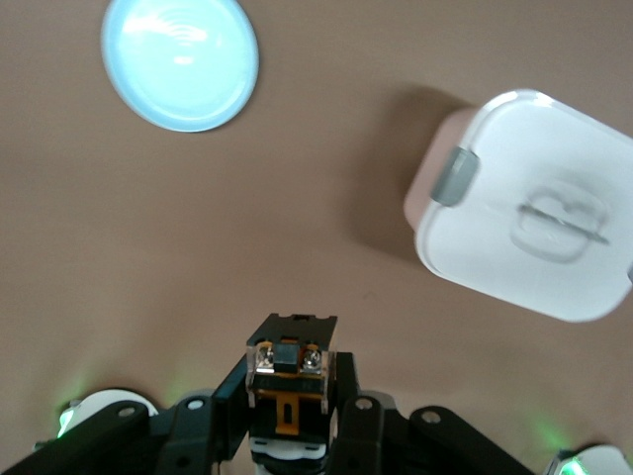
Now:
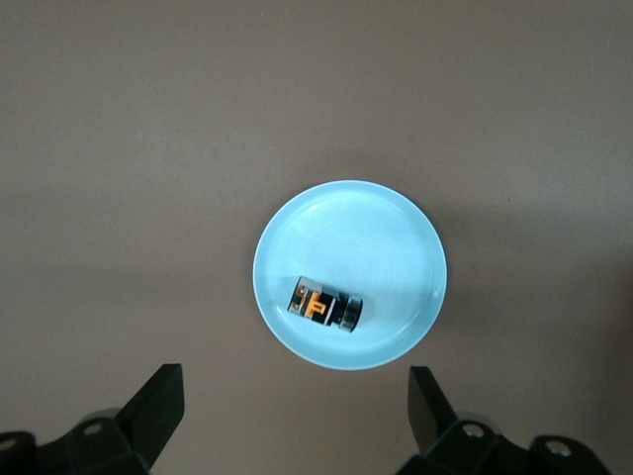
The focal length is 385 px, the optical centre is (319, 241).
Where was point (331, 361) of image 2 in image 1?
[166, 124]
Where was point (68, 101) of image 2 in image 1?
out of view
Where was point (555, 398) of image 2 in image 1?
[325, 180]
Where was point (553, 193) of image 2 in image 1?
[343, 24]
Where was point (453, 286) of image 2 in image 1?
[264, 83]
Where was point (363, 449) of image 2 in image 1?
[188, 200]
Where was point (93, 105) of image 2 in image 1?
out of view
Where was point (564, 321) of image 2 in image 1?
[338, 124]
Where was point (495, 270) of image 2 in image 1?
[295, 76]
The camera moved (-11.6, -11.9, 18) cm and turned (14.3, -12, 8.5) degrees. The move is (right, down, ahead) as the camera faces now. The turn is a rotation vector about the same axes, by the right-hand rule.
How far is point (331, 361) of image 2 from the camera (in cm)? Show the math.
Same point in image 1: (166, 124)
Lens distortion: small
With the camera's turn undone = (166, 124) rotated by (-14.3, 12, -8.5) degrees = (250, 243)
Parallax in y = 243 - 361 = -118 px
Pixels from centre = 243 - 241 = 2 px
Depth = (focal length * move down - pixels from centre * move ahead) / parallax = (385 * (-11.9) - 2 * 18) / (-118) = (-4581.5 - 36) / (-118) = -4617.5 / (-118) = 39.1 cm
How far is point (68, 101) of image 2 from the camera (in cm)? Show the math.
Same point in image 1: out of view, so can't triangulate
Depth ~ 38.1 cm
